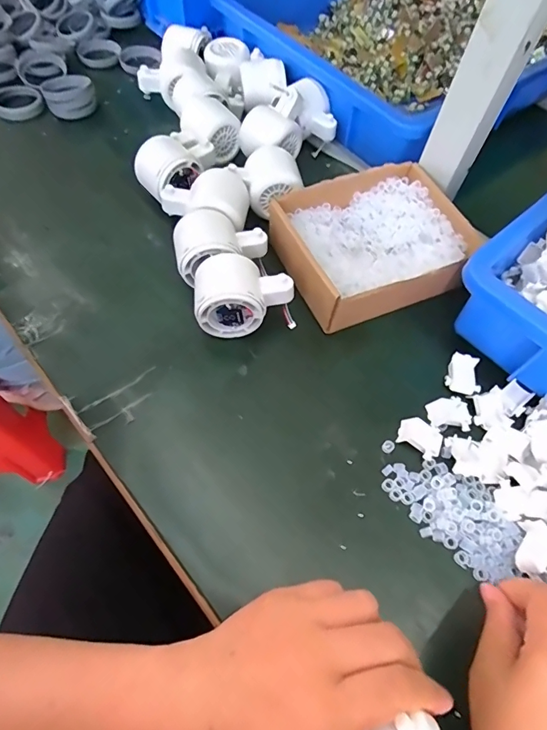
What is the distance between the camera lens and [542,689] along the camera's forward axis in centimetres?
20.7

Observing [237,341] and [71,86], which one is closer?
[237,341]

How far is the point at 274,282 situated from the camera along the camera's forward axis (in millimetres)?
366

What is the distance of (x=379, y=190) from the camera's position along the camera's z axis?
1.459 ft

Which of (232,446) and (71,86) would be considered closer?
(232,446)

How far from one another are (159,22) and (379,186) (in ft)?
1.517

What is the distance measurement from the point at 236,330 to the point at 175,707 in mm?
261

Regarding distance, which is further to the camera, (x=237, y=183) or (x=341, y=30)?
(x=341, y=30)

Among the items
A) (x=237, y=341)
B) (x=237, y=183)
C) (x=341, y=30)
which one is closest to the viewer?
(x=237, y=341)

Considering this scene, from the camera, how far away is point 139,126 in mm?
559

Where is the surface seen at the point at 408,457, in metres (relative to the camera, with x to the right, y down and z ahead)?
(0.106, 0.073, 0.338)

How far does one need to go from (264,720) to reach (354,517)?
0.146 m

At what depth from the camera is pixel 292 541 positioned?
0.305 meters

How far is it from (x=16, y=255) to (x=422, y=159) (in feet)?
1.345

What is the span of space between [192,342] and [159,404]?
66 millimetres

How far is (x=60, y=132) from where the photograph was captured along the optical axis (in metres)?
0.535

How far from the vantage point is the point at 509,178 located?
748mm

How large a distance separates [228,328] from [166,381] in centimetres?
7.1

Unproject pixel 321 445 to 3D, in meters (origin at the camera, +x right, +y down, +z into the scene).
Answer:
(0.038, 0.064, 0.344)

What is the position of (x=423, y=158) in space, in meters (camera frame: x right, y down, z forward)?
(0.153, -0.210, 0.436)

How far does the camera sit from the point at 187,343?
38.3 centimetres

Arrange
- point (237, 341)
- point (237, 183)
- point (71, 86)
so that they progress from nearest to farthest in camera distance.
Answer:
point (237, 341) → point (237, 183) → point (71, 86)

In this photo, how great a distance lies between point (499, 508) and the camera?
0.318 meters
